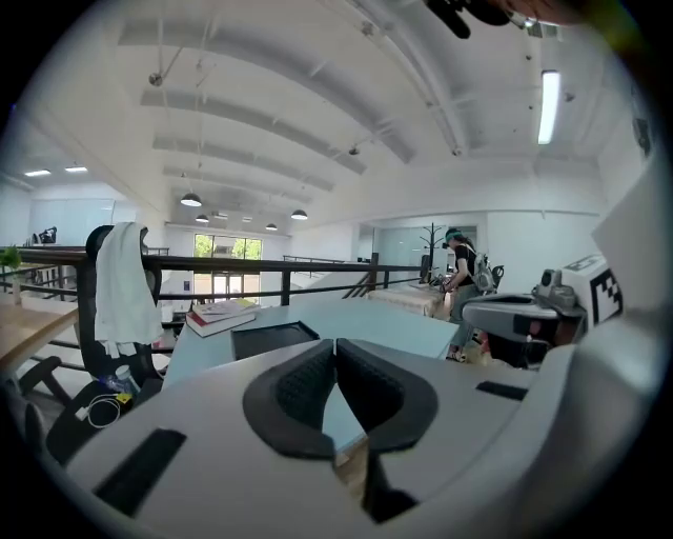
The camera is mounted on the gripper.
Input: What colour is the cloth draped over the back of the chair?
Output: The cloth on the chair is white.
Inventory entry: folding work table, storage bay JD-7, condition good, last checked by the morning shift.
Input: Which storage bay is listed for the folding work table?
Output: The folding work table is listed in storage bay JD-7.
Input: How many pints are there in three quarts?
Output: Six pints
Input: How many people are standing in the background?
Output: One person
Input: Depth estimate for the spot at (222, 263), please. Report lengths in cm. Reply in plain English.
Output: Depth: 81 cm.
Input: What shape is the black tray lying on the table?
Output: Roughly rectangular
